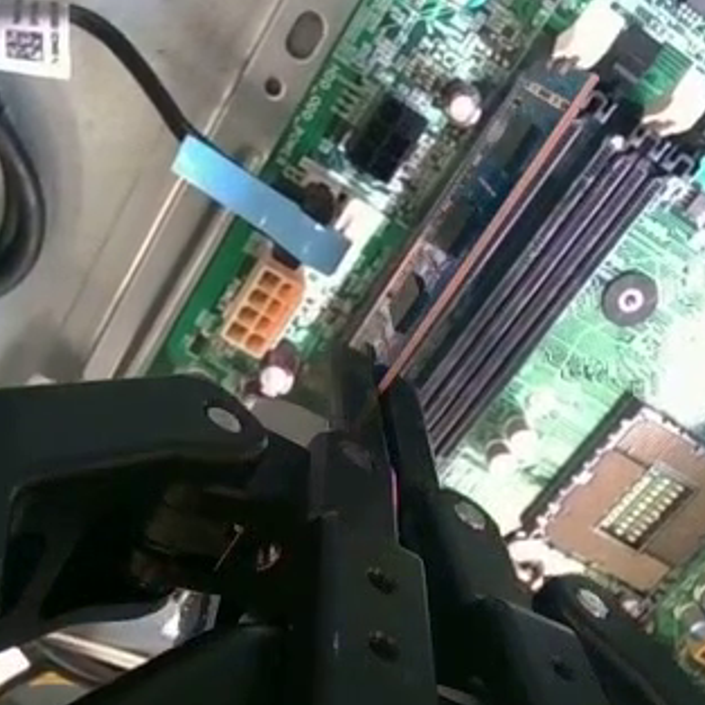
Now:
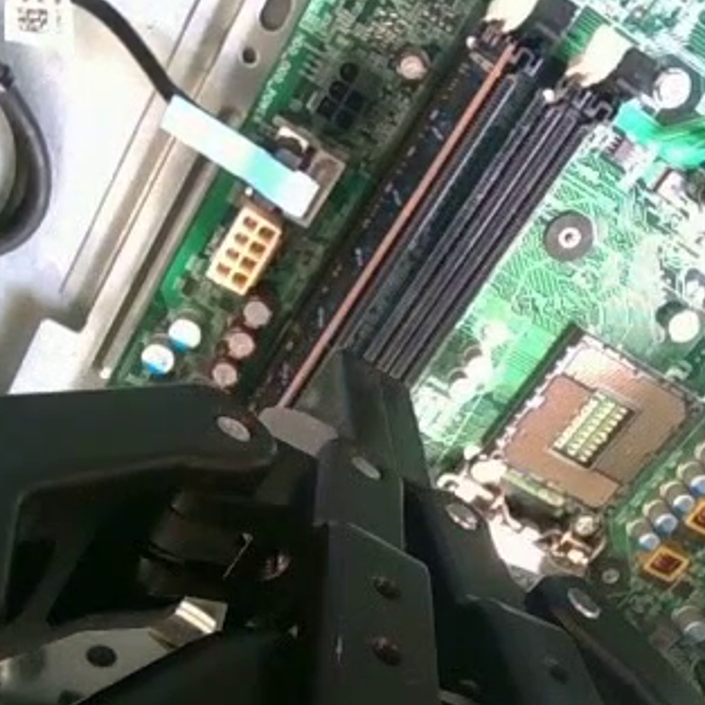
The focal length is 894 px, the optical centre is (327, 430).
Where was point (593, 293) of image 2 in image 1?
[653, 361]
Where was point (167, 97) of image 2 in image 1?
[178, 133]
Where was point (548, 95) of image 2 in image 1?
[617, 143]
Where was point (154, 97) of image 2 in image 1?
[163, 132]
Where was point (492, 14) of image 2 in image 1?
[561, 50]
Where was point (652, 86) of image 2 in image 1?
out of view
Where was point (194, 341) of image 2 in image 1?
hidden
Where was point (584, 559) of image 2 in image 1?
hidden
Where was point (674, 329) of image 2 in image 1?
out of view
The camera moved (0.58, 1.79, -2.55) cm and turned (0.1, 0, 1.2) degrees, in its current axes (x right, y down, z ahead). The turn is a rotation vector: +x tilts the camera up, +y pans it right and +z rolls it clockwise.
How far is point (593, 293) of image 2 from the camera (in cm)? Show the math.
Match in image 1: (653, 361)
Lens distortion: small
With the camera's turn undone = (653, 361) rotated by (-0.1, 0, -1.2) degrees = (651, 356)
Parallax in y = 356 − 293 = 63 px
Pixels from centre = 356 − 430 = -74 px
Depth = (focal length × move down − pixels from centre × move ahead) ÷ parallax = (894 × 1.79 − (-74) × (-2.55)) ÷ 63 = (1600.26 − 188.7) ÷ 63 = 1411.56 ÷ 63 = 22.4 cm
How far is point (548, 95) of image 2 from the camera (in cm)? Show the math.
Match in image 1: (617, 143)
Lens distortion: small
With the camera's turn undone = (617, 143) rotated by (-0.1, 0, -1.2) degrees = (611, 139)
Parallax in x = 611 − 548 = 63 px
Pixels from centre = 611 − 327 = 284 px
Depth = (focal length × move right − pixels from centre × move ahead) ÷ parallax = (894 × 0.58 − 284 × (-2.55)) ÷ 63 = (518.52 − (-724.2)) ÷ 63 = 1242.72 ÷ 63 = 19.7 cm
